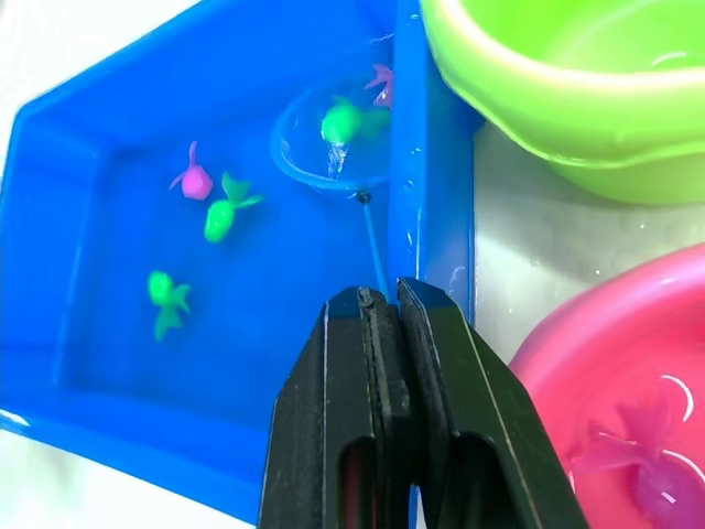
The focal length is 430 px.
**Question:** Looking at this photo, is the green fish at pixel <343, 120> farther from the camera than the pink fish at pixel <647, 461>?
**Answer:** Yes.

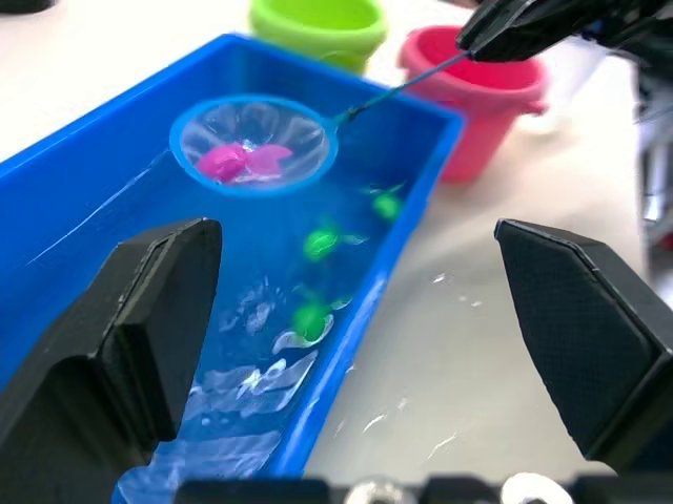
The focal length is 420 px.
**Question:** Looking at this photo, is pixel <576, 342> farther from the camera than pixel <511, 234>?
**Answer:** No.

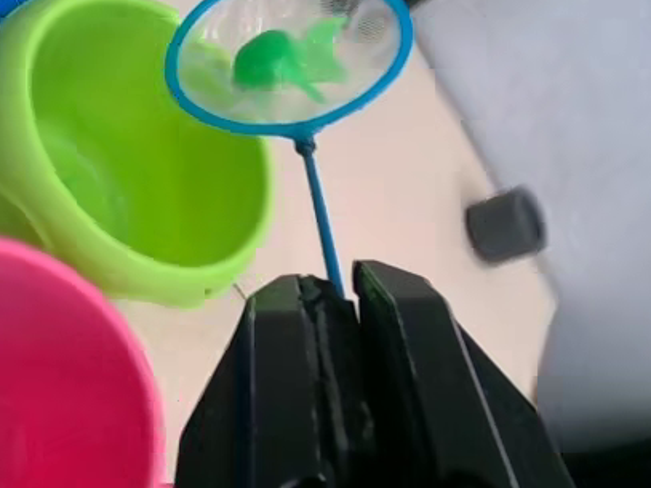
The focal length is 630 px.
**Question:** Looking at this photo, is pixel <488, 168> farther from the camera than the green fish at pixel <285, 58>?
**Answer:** Yes.

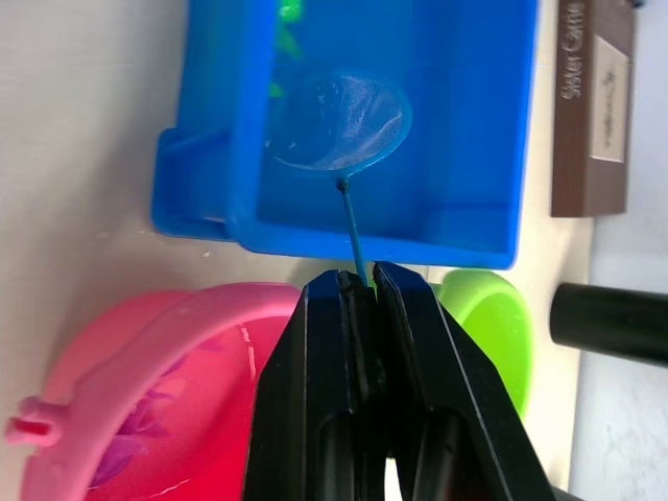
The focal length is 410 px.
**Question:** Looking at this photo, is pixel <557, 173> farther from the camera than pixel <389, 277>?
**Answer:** Yes.

